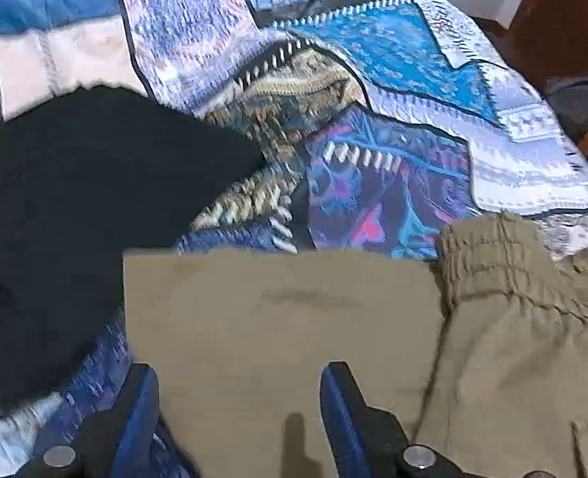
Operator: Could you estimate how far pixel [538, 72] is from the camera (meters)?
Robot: 1.884 m
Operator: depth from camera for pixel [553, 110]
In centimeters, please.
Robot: 155.7 cm
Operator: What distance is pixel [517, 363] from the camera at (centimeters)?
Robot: 17.5 cm
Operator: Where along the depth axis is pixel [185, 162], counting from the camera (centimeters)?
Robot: 33.6 cm
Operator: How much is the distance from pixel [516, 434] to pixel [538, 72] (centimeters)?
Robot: 231.7 cm
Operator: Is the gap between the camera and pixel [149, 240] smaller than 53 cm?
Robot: yes
